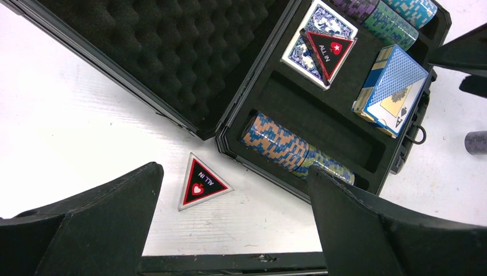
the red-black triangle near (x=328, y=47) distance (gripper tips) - 8.2 inches
